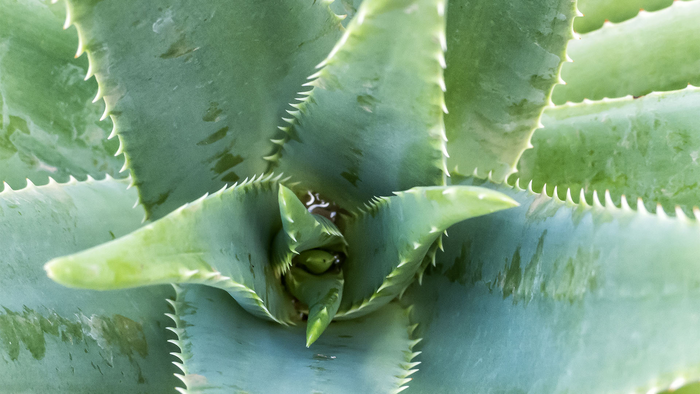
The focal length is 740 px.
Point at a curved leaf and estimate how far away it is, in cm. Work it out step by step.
Pixel: (197, 250)
Opposite edges: (45, 267), (270, 242)
Apparent size = sqrt((270 - 45)^2 + (267 - 242)^2) = 226 px
Actual size: about 11.7 cm
Depth = focal length * actual size / apparent size = 740 * 11.7 / 226 = 38.3 cm
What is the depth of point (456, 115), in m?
0.54
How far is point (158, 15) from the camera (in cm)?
42.3
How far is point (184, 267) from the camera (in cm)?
35.8
